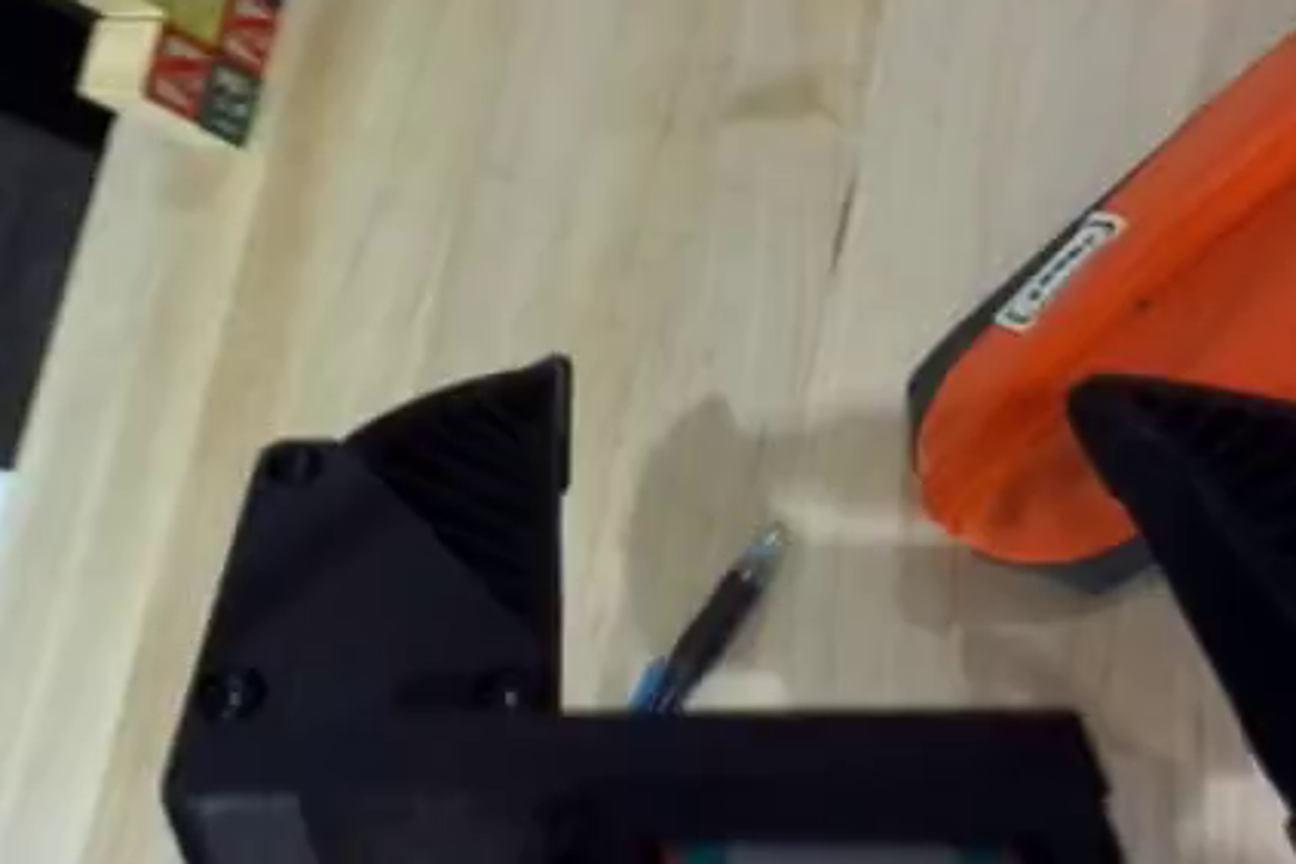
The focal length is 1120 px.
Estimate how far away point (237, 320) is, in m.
0.433
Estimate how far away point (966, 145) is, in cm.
34.1
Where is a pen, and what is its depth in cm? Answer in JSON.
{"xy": [672, 678], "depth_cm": 33.3}
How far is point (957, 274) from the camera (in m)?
0.334
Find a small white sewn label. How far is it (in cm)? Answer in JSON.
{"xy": [1101, 231], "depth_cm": 24.9}
